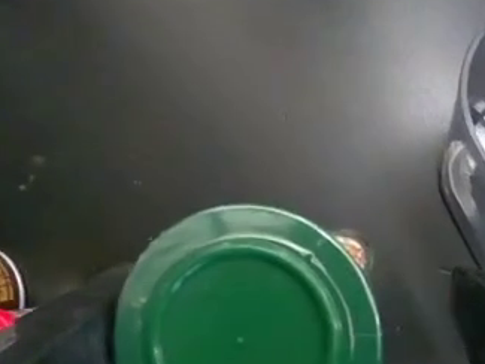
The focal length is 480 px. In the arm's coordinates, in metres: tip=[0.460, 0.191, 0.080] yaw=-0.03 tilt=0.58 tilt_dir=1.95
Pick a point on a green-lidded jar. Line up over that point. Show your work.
Green-lidded jar: pixel (248, 333)
Going straight down, the gripper lands at: (299, 282)
Gap right in the picture ≈ -0.003 m
Gap up in the picture ≈ -0.008 m
Picture right, in the arm's axes = (cos(yaw), sin(yaw)) = (cos(-0.03), sin(-0.03)) = (1.000, -0.030)
Picture up, in the arm's axes = (-sin(yaw), cos(yaw)) = (0.030, 1.000)
Move = gap right × picture right + gap up × picture up = -0.003 × (1.000, -0.030) + (-0.008) × (0.030, 1.000) = (-0.003, -0.008) m
New position = tip + move = (0.460, 0.191) + (-0.003, -0.008) = (0.457, 0.183) m
Length of the move = √((-0.003)² + (-0.008)²) = 0.009 m
Lined up to begin with (within 0.02 m)? 0.009 < 0.02, so yes
